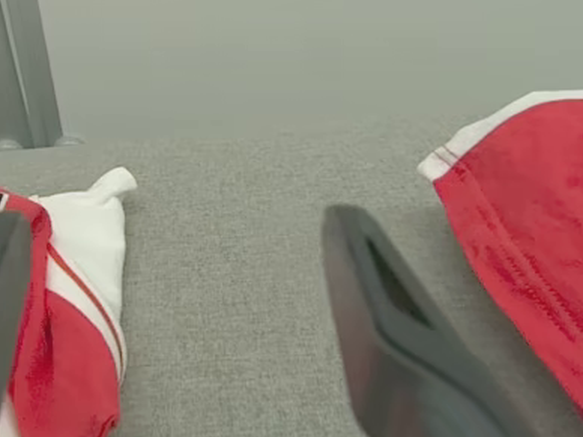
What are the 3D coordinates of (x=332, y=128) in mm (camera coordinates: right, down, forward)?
(25, -56, 467)

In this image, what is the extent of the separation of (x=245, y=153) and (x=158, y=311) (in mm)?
154

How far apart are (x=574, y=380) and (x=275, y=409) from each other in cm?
9.4

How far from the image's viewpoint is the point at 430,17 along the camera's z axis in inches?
29.49

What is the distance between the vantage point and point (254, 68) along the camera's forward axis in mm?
752

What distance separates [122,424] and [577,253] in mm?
167

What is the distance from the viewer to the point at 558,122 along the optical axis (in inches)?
12.61

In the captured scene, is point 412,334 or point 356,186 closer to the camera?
point 412,334

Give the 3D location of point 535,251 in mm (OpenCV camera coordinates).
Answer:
(84, 11, 280)

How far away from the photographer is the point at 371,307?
0.301 ft

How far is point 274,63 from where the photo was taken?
751 millimetres

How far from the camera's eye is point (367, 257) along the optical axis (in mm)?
99

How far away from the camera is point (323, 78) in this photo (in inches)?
30.26

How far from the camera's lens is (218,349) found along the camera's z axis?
288 mm

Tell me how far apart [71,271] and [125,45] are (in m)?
0.480

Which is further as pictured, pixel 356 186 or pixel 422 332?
pixel 356 186

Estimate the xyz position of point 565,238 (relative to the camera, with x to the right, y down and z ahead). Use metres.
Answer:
(0.093, 0.006, 0.278)

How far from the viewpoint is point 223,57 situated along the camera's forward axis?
0.740 m

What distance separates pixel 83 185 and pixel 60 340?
16.9 cm

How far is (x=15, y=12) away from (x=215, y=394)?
0.548m
